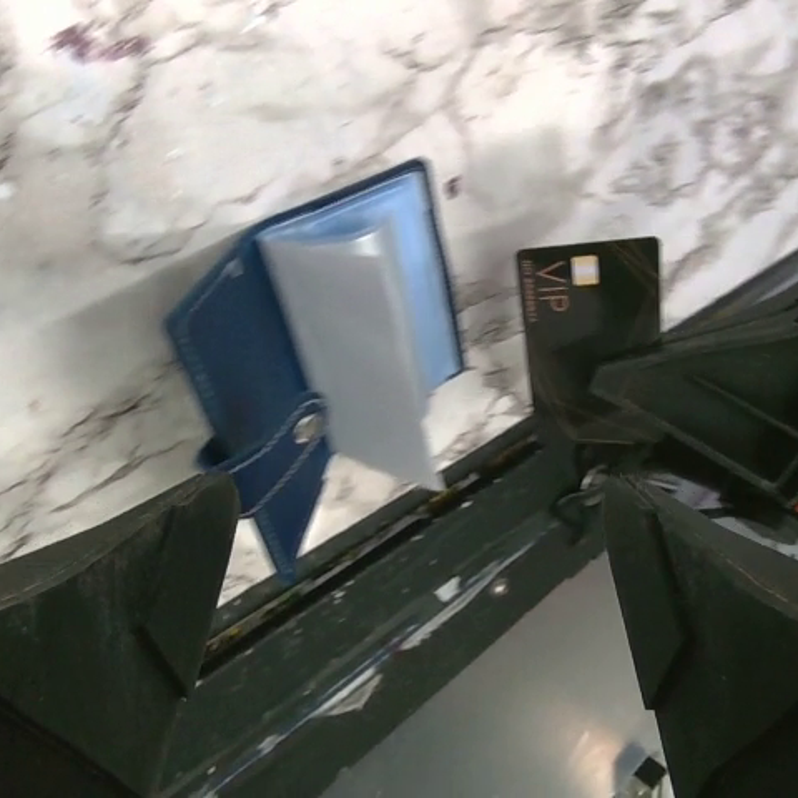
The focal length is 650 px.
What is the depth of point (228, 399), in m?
0.199
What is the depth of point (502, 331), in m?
0.344
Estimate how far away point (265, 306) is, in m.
0.230
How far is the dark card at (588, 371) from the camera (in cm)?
27.0
